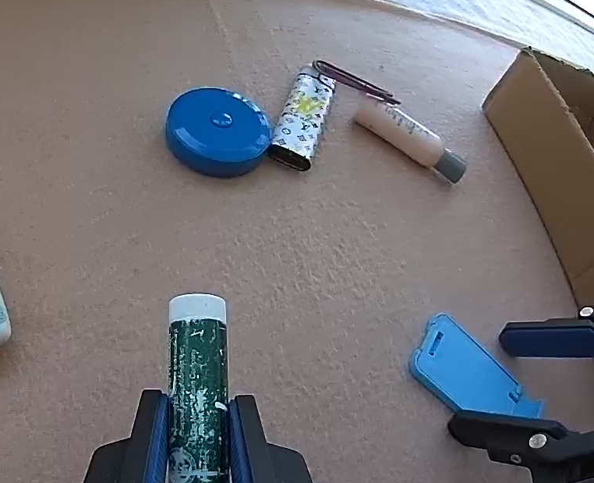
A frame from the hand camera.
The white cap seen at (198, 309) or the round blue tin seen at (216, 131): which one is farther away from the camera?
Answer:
The round blue tin.
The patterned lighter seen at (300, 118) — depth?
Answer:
Roughly 244 millimeters.
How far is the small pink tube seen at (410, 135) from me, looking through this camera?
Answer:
Roughly 264 millimeters.
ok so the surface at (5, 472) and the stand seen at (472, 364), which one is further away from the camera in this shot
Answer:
The stand seen at (472, 364).
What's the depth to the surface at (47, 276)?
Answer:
Roughly 164 millimeters.
